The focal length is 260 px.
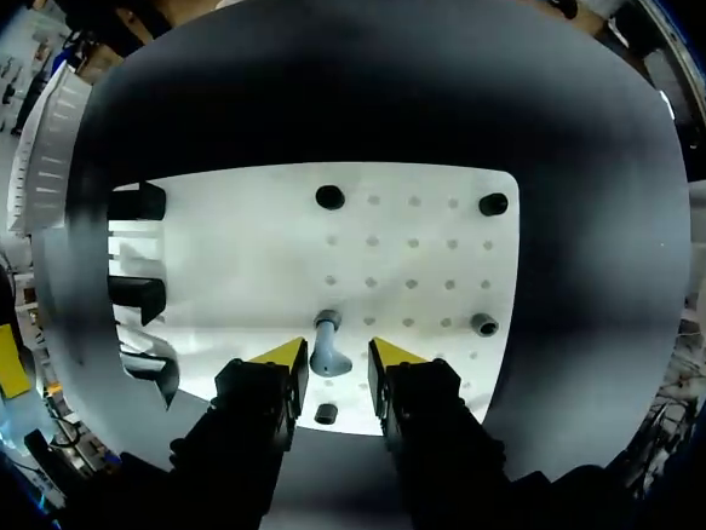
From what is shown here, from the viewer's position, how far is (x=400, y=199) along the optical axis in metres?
0.120

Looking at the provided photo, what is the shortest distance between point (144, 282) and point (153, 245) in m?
0.028

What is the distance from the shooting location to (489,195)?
0.355ft

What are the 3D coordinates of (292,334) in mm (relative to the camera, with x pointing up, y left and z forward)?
(-38, 32, 133)

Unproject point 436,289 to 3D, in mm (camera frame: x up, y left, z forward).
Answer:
(-13, -41, 123)

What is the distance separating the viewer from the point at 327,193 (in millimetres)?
113

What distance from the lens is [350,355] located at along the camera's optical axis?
131mm

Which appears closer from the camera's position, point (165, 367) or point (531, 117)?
point (531, 117)

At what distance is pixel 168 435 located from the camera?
167 millimetres

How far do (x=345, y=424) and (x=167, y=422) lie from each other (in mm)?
186

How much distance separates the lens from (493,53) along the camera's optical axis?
109mm

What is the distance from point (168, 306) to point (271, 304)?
8.3 cm

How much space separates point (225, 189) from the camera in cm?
12.8

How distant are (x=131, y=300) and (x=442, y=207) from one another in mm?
200

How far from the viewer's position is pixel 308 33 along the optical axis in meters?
0.120

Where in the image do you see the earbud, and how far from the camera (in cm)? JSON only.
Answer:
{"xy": [327, 346], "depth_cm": 9.6}
